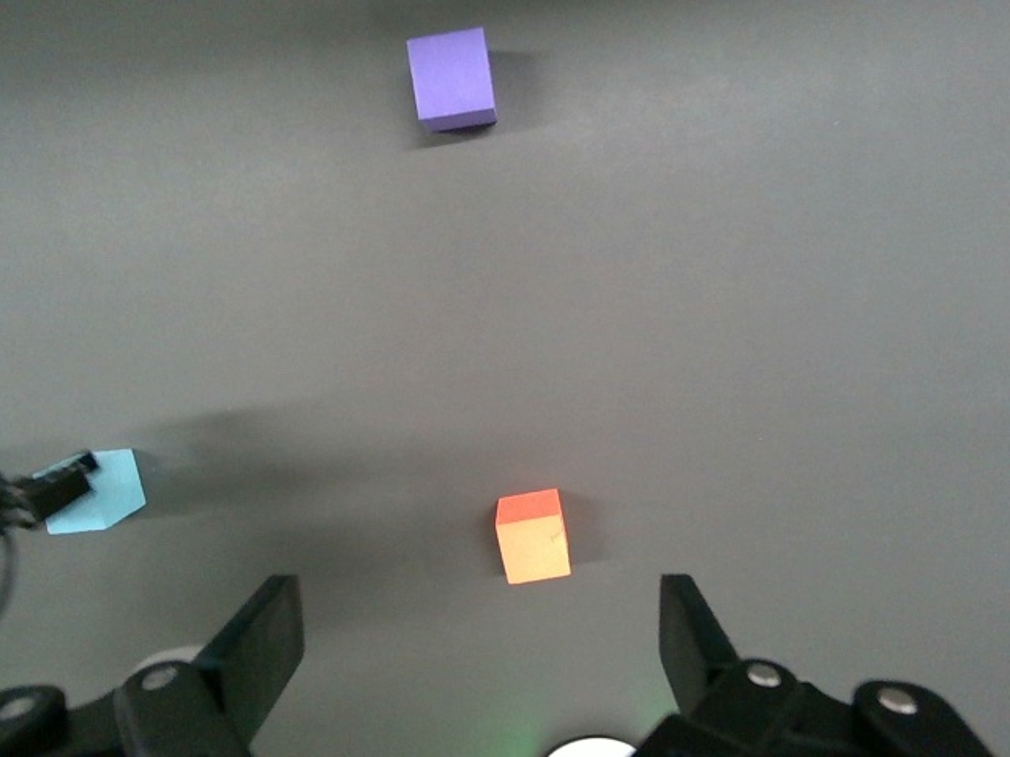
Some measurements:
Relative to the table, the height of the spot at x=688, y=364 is 0 centimeters.
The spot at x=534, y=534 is 6 centimeters above the table.
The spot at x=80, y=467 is 6 centimeters above the table.
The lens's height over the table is 58 centimeters.
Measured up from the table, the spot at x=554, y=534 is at 5 centimeters.
